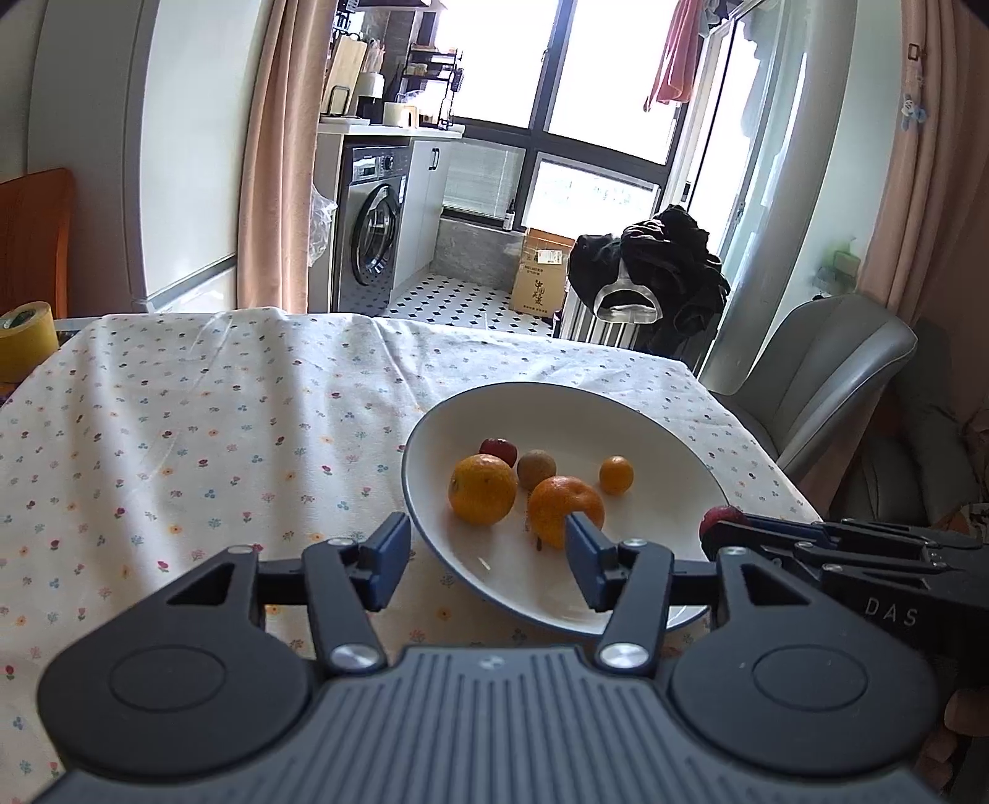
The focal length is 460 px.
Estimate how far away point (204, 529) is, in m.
0.218
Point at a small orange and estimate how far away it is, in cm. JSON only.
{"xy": [561, 495], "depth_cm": 24.8}
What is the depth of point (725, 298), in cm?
114.0
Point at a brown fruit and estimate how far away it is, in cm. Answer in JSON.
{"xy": [537, 464], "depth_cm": 28.9}
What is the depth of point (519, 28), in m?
2.022
